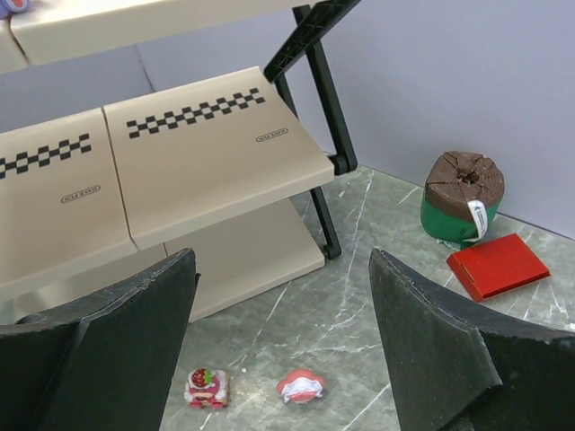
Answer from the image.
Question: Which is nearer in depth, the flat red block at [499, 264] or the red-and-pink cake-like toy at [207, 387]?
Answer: The red-and-pink cake-like toy.

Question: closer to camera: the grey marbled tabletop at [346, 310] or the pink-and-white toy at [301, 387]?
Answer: The pink-and-white toy.

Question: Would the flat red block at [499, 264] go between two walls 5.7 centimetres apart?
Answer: No.

